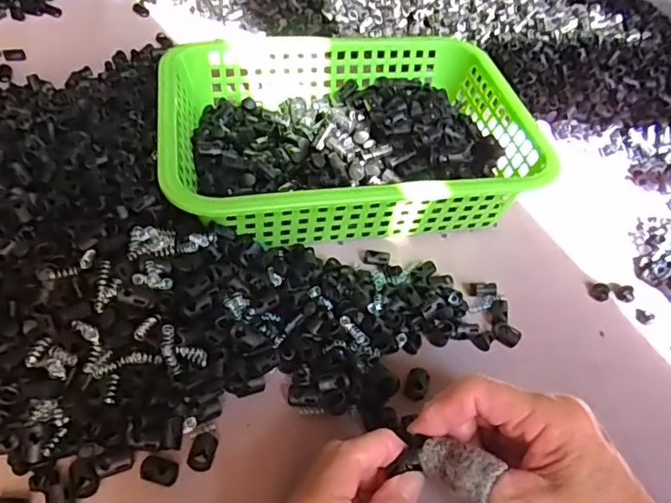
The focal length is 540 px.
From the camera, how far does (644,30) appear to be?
0.67 m

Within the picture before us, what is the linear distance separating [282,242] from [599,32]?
0.50m

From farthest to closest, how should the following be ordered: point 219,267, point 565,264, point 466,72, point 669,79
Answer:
point 669,79
point 466,72
point 565,264
point 219,267

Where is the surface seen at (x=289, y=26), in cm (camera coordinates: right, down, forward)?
(-5.6, -27.3, 65.8)

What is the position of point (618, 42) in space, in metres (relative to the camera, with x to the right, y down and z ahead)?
(0.336, -0.248, 0.644)

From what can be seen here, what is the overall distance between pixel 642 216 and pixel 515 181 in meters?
0.18

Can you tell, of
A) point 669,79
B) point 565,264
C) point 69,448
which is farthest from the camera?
point 669,79

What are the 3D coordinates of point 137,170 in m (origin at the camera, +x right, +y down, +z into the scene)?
(-0.162, -0.066, 0.443)

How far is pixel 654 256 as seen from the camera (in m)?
0.46

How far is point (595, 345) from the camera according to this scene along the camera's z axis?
1.339ft

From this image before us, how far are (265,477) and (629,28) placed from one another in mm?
674

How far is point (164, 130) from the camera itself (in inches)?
15.78

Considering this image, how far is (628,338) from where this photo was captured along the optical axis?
41.5 cm

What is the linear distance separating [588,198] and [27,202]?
1.608ft

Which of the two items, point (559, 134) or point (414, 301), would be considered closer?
point (414, 301)

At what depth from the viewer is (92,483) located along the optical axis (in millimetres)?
306

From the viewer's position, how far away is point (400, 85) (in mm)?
534

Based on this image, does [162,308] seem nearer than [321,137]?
Yes

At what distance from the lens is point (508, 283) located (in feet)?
1.43

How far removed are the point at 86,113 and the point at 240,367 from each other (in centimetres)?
29.1

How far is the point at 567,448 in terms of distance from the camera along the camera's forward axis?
24.0 cm

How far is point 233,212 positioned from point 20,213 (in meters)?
0.14

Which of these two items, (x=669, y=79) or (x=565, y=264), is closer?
(x=565, y=264)
